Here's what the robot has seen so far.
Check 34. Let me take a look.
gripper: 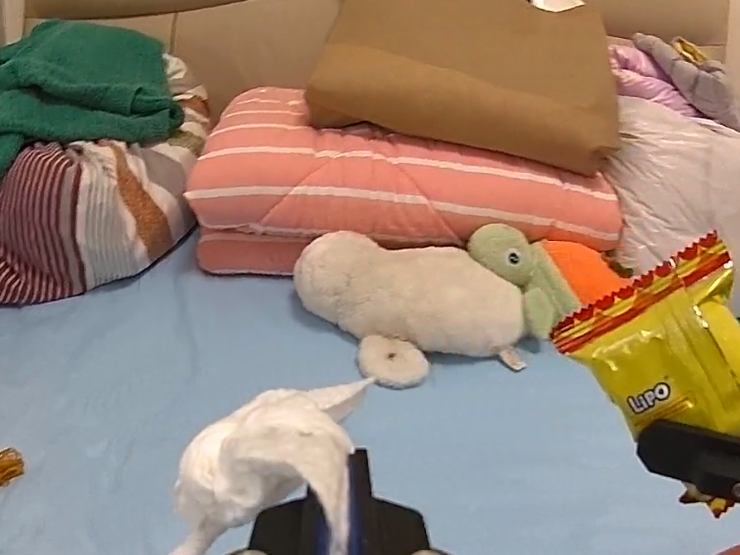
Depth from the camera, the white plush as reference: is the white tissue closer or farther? Closer.
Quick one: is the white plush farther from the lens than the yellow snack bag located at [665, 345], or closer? Farther.
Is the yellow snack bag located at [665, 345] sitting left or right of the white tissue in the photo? Right.
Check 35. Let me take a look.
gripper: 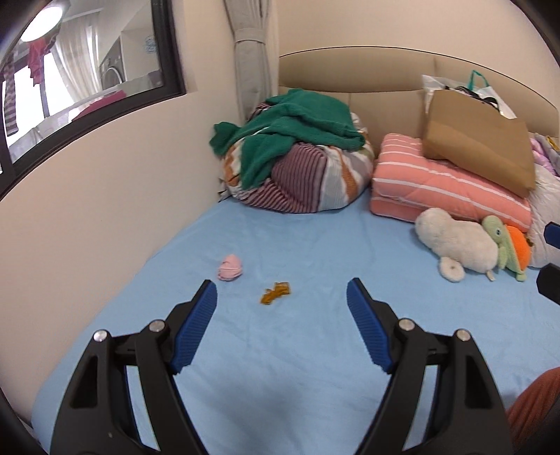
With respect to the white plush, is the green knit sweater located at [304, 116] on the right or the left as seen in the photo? Left.
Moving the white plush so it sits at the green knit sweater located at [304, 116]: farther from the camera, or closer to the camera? Farther.
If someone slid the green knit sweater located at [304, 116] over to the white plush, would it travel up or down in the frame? Down.
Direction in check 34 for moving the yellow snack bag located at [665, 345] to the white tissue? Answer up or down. Down.
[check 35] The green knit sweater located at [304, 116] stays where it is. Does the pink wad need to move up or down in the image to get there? Up.
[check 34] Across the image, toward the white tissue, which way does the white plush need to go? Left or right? Left.
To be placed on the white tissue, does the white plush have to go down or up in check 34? Down.
